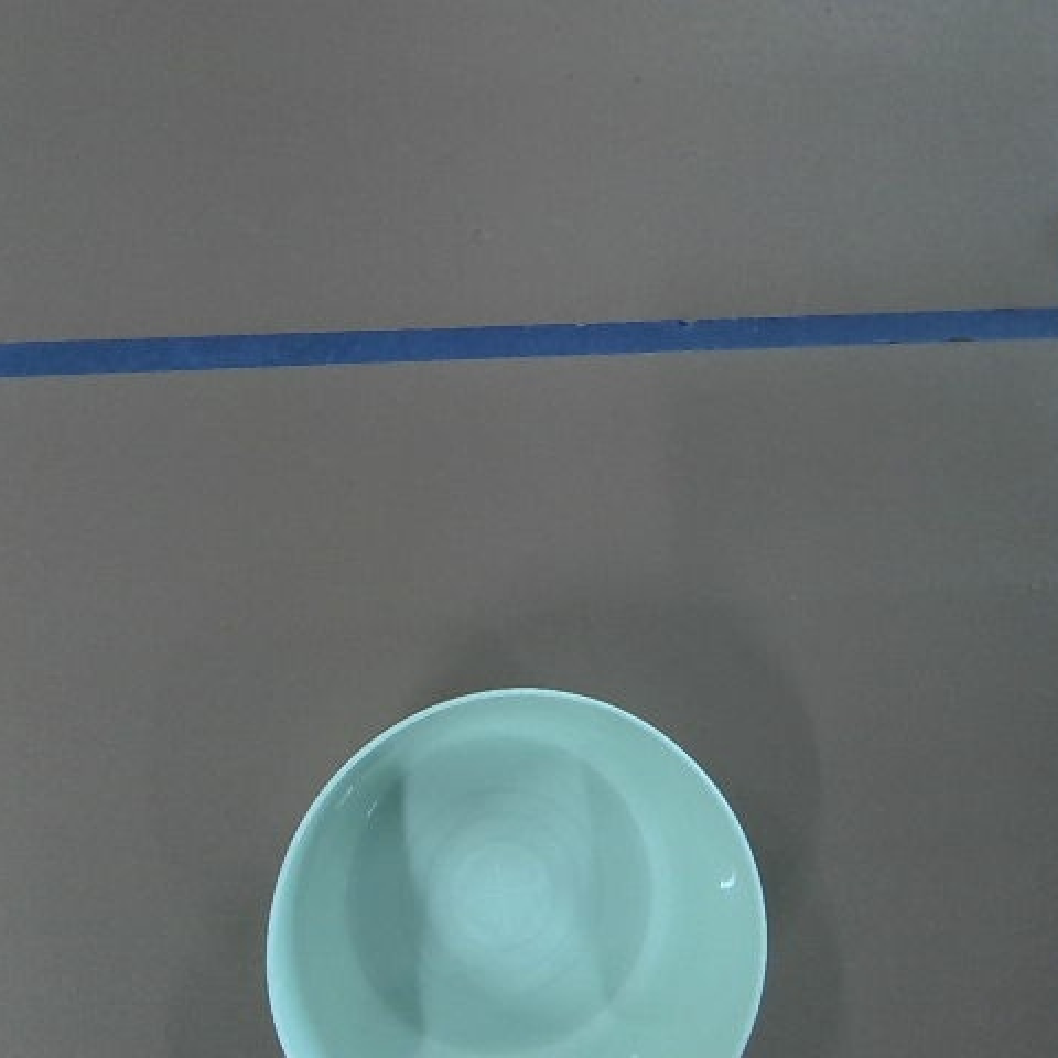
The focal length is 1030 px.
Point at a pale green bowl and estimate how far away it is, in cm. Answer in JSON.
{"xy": [521, 880], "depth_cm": 28.4}
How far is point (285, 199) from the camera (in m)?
0.30
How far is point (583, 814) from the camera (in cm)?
28.7
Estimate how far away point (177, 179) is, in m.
0.29
